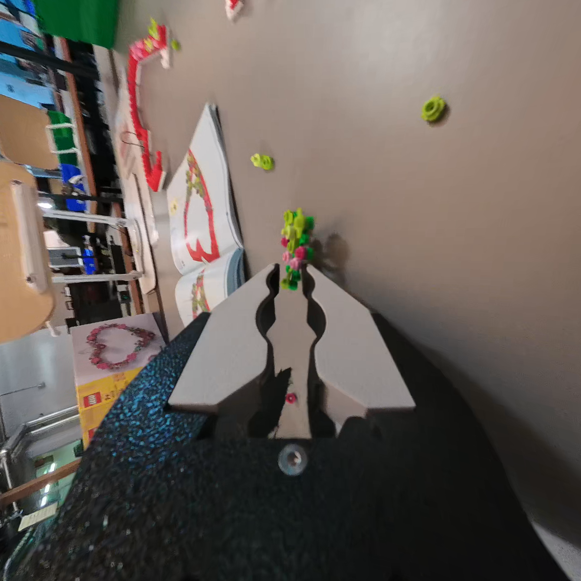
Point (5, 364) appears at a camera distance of 4798mm.
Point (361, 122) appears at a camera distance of 115mm.
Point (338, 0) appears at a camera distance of 114mm.
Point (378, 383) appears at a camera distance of 69mm.
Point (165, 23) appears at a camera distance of 262mm.
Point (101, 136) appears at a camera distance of 1579mm.
